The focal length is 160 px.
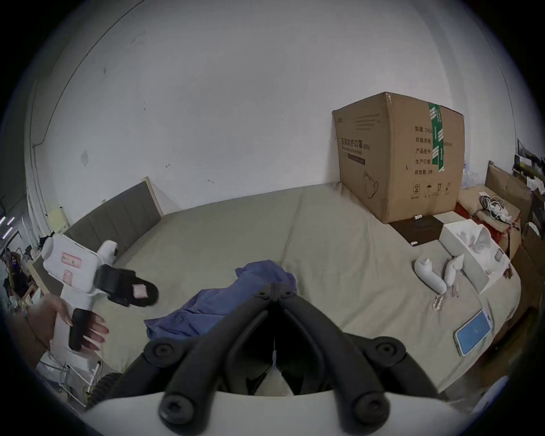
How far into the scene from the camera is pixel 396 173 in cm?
45.5

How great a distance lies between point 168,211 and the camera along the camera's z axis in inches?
48.87

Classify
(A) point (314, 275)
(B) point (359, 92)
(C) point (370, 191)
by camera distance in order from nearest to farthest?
(A) point (314, 275)
(C) point (370, 191)
(B) point (359, 92)

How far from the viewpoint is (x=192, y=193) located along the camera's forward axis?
1.170 m

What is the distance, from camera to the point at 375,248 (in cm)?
44.6

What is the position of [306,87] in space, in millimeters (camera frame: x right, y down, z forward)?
(221, -846, 800)

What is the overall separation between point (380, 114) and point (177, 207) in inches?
58.05

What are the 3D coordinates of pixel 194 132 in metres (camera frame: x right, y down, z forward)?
(-0.551, -0.603, 0.953)

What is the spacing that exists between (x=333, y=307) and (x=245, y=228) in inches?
20.26

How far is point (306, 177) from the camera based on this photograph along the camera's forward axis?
1.092 m

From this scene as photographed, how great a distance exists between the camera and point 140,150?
98.2 centimetres

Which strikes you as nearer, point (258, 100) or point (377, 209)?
point (377, 209)

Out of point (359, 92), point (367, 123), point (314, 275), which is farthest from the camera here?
point (359, 92)

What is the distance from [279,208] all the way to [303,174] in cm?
38.6

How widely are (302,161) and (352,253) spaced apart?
0.768m

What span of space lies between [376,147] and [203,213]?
104.1 centimetres

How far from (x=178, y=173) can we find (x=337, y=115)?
1206 mm

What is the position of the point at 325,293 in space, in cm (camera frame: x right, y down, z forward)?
(13.1, 18.7, 36.0)

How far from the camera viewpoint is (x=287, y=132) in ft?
3.134

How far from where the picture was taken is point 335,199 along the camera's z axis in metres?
0.828

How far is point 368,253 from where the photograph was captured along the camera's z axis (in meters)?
0.439

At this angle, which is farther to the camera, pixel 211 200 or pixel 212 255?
pixel 211 200

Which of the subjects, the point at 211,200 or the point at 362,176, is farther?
the point at 211,200
